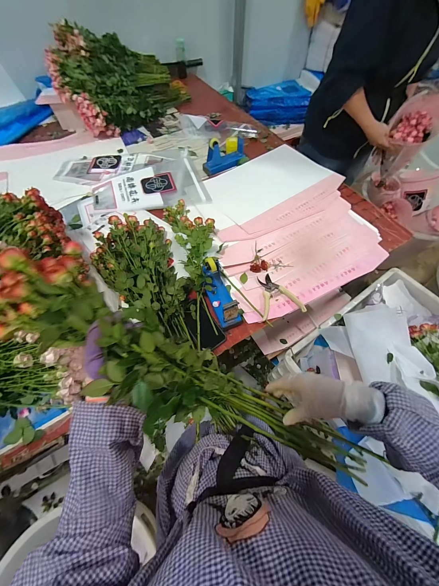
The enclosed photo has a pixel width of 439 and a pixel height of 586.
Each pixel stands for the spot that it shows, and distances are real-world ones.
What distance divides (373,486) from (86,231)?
128.7 centimetres

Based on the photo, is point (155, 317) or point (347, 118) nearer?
point (155, 317)

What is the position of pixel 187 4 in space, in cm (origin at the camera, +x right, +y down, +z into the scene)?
(-20.6, -185.2, 142.3)

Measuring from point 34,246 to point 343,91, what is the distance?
1.25m

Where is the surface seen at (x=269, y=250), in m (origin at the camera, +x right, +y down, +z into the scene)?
(0.174, -0.146, 0.765)

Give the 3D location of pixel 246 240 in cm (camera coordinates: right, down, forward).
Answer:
(9.7, -18.5, 78.4)

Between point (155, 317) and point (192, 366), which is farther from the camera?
point (155, 317)

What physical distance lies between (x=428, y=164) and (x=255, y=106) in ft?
4.61

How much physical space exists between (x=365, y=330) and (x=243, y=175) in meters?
0.78

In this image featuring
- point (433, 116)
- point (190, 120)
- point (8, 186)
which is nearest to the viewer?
point (433, 116)

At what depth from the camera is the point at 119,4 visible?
1376 mm

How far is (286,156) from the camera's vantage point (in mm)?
1031

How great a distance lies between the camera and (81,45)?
1123 millimetres

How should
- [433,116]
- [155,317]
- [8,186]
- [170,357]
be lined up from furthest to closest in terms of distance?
[8,186] → [433,116] → [155,317] → [170,357]

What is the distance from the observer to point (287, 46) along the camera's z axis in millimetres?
1920

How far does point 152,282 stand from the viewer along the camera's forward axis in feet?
2.18

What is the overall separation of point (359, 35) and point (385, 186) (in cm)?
89.7

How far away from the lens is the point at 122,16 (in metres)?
1.41

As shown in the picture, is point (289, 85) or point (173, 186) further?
point (289, 85)

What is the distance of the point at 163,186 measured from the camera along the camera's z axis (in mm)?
956

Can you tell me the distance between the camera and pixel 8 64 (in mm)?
1251

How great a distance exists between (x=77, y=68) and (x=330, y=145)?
4.264 feet

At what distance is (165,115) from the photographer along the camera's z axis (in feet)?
4.31
